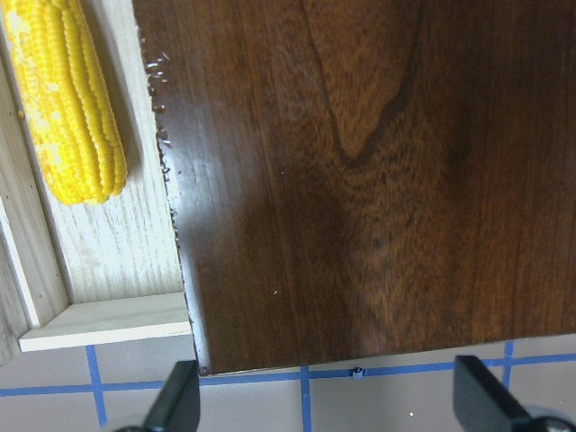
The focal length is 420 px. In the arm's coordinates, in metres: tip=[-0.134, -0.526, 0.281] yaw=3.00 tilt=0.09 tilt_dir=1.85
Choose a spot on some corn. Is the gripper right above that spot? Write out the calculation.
Corn: pixel (68, 114)
Going straight down, the gripper lands at: (308, 295)
Offset right in the picture ≈ -0.140 m
Offset up in the picture ≈ 0.103 m
Picture right, in the arm's axes = (cos(yaw), sin(yaw)) = (cos(3.00), sin(3.00)) = (-0.990, 0.141)
Picture up, in the arm's axes = (-sin(yaw), cos(yaw)) = (-0.141, -0.990)
Move = offset right * picture right + offset up * picture up = -0.140 * (-0.990, 0.141) + 0.103 * (-0.141, -0.990) = (0.124, -0.122) m
Target = tip + move = (-0.134, -0.526) + (0.124, -0.122) = (-0.010, -0.648) m
Distance to move = sqrt(0.124^2 + (-0.122)^2) = 0.174 m
Lined up (within 0.02 m)? 0.174 >= 0.02, so no
